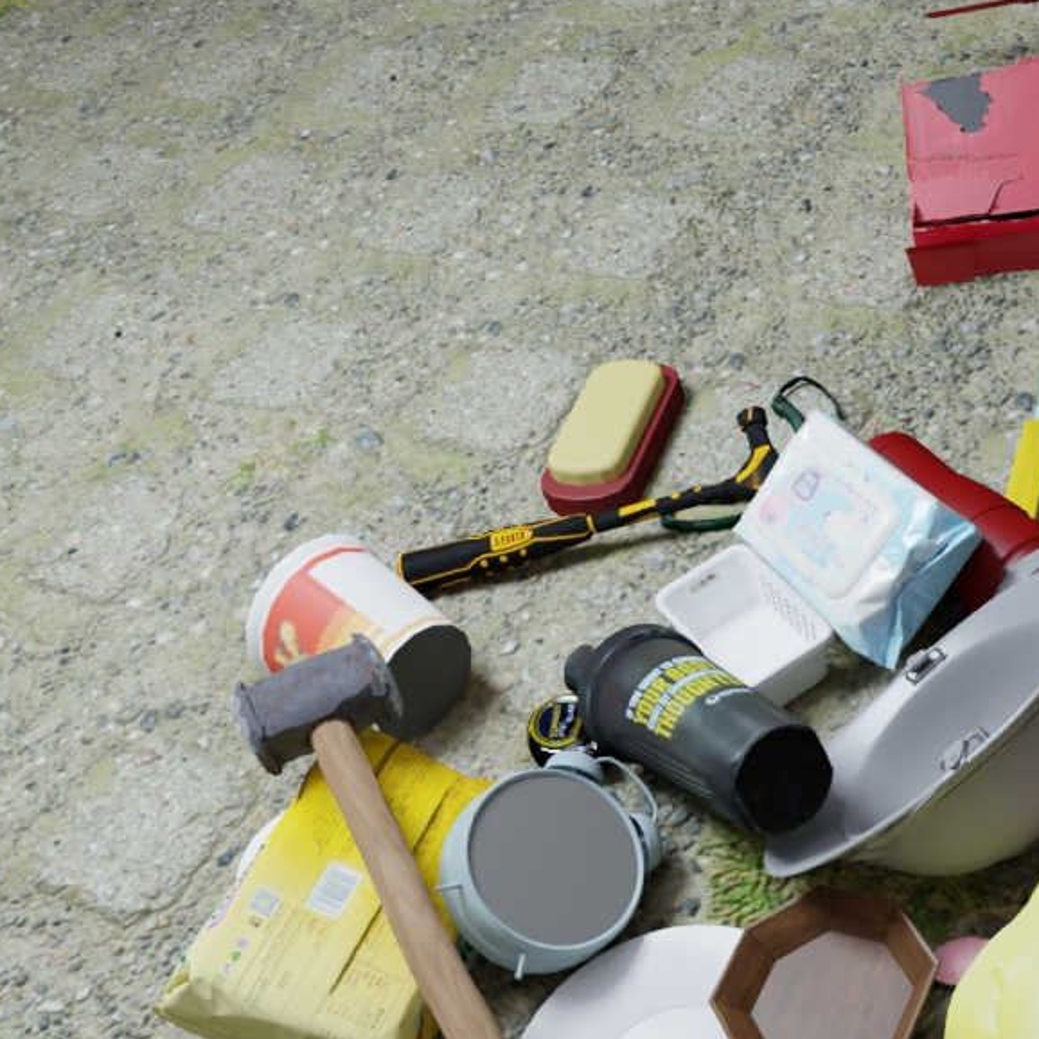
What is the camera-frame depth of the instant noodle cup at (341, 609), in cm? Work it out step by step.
Opposite edges: (271, 570), (442, 718)
Physical size across the view ≈ 16.6 cm
Size in pixels = sqrt((442 - 271)^2 + (718 - 570)^2) = 226 px
Focal length ≈ 1650 px
Distance from the camera = focal length * physical size / size in pixels = 1650 * 16.6 / 226 = 121.2 cm
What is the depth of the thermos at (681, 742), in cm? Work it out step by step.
Opposite edges: (572, 652), (826, 798)
Physical size across the view ≈ 18.8 cm
Size in pixels = sqrt((826 - 572)^2 + (798 - 652)^2) = 293 px
Distance from the camera = focal length * physical size / size in pixels = 1650 * 18.8 / 293 = 105.9 cm
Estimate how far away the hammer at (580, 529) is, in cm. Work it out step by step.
Opposite edges: (421, 592), (772, 445)
Physical size across the view ≈ 29.7 cm
Size in pixels = sqrt((772 - 421)^2 + (592 - 445)^2) = 381 px
Distance from the camera = focal length * physical size / size in pixels = 1650 * 29.7 / 381 = 128.6 cm
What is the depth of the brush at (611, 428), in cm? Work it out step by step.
Opposite edges: (647, 361), (577, 514)
Physical size across the view ≈ 14.0 cm
Size in pixels = sqrt((647 - 577)^2 + (514 - 361)^2) = 168 px
Distance from the camera = focal length * physical size / size in pixels = 1650 * 14.0 / 168 = 137.5 cm
